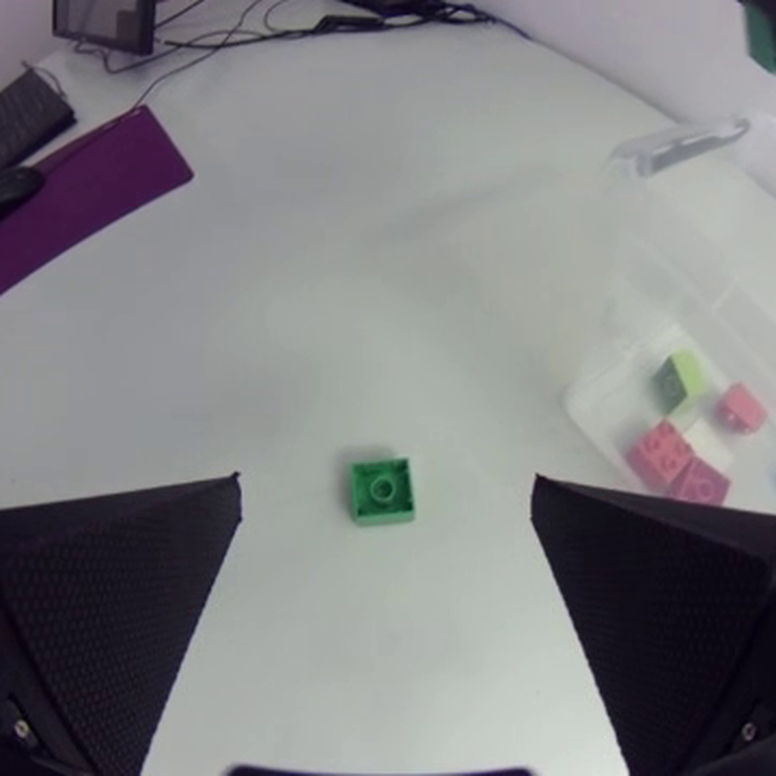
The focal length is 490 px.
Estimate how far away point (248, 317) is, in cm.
34.2
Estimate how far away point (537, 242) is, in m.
0.38
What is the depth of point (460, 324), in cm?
33.6
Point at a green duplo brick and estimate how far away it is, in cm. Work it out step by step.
Location: (380, 477)
Opposite edges: (351, 495), (409, 490)
Span in the image = √((409 - 351)² + (495 - 490)²) = 58 px
Physical span ≈ 3.2 cm
Depth = focal length × physical span / span in the image = 490 × 3.2 / 58 = 27.0 cm
